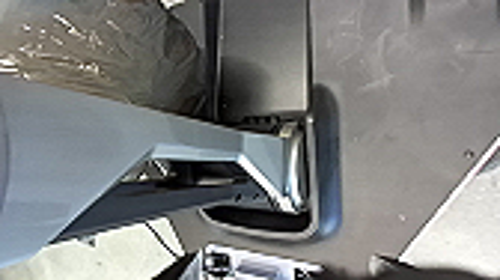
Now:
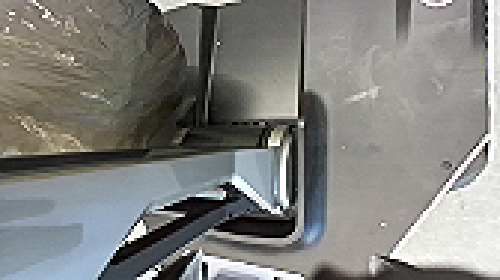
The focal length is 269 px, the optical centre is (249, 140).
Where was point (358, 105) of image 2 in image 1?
[371, 95]
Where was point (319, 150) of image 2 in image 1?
[332, 144]
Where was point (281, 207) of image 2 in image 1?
[293, 202]
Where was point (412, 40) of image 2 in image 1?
[428, 19]
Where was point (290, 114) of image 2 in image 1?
[299, 107]
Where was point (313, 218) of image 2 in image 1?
[329, 212]
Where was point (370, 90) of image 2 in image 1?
[383, 79]
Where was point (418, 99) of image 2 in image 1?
[435, 85]
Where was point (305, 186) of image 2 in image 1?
[318, 181]
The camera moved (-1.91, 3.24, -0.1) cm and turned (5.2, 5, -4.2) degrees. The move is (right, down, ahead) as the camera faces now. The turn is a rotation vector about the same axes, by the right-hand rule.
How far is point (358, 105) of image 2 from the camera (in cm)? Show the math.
In image 1: (371, 95)
Lens distortion: small
With the camera's turn undone = (371, 95) rotated by (-5.2, -5, 4.2) degrees = (345, 129)
Shift in y = 129 - 105 = 24 px
Pixels from centre = 129 - 140 = -11 px
Depth = (focal length × move down - pixels from centre × move ahead) / shift = (269 × 3.24 - (-11) × (-0.1)) / 24 = (871.56 - 1.1) / 24 = 870.46 / 24 = 36.3 cm
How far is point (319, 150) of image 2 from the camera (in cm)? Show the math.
In image 1: (332, 144)
Lens distortion: small
With the camera's turn undone = (332, 144) rotated by (-5.2, -5, 4.2) degrees = (306, 173)
Shift in y = 173 - 150 = 23 px
Pixels from centre = 173 - 140 = 33 px
Depth = (focal length × move down - pixels from centre × move ahead) / shift = (269 × 3.24 - 33 × (-0.1)) / 23 = (871.56 - (-3.3)) / 23 = 874.86 / 23 = 38.0 cm
